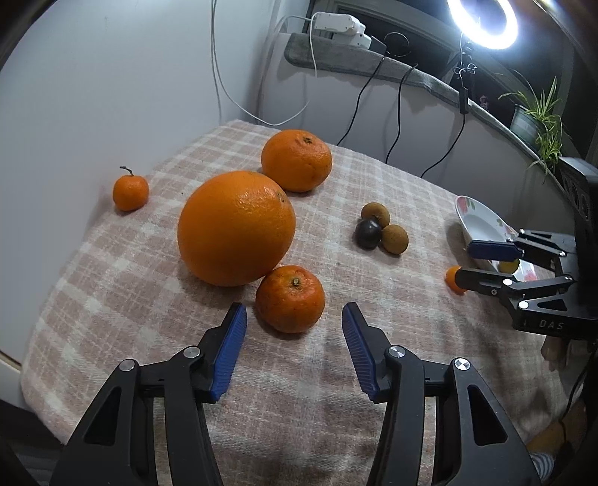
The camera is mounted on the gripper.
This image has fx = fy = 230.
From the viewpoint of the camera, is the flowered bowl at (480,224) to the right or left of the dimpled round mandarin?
right
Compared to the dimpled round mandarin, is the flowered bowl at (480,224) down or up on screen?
up
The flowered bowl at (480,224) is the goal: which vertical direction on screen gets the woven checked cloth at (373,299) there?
up
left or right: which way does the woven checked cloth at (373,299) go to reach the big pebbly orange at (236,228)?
left
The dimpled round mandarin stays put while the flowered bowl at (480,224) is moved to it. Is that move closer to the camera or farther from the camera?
closer
